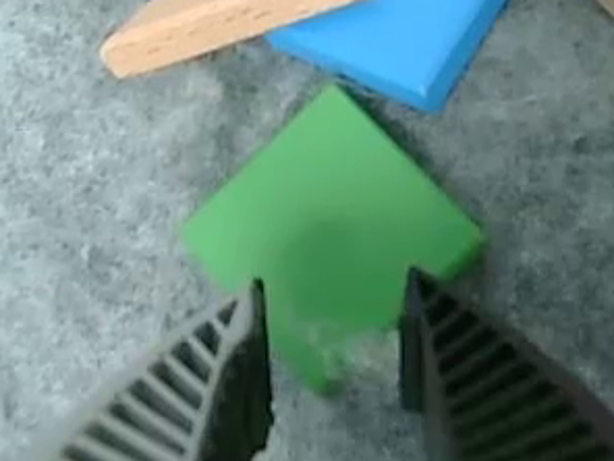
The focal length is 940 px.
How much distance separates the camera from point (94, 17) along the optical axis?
0.513 feet

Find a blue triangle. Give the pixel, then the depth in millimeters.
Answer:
[415,19], 133 millimeters

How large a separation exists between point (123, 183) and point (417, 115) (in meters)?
0.05

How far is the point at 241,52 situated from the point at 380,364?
2.08 inches

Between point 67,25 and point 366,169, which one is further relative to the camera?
point 67,25

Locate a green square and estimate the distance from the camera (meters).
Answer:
(332, 219), 0.134 meters

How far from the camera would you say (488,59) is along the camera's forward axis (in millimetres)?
136

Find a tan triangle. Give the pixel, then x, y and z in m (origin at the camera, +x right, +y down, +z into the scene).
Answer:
[241, 1], at (-0.009, -0.033, 0.135)

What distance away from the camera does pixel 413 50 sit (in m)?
0.13

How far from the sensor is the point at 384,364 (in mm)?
136

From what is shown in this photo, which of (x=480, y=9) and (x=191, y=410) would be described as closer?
(x=191, y=410)

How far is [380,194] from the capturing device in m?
0.13

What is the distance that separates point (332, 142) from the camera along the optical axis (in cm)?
13.5

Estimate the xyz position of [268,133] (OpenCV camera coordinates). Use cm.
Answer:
(-0.6, -1.5, 14.8)

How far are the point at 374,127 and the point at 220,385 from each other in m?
0.05

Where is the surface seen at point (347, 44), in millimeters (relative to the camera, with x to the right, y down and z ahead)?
(6, -27, 137)

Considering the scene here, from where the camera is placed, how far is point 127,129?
154 millimetres

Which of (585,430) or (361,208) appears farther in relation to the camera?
(361,208)

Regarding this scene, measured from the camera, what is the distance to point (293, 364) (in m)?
0.14
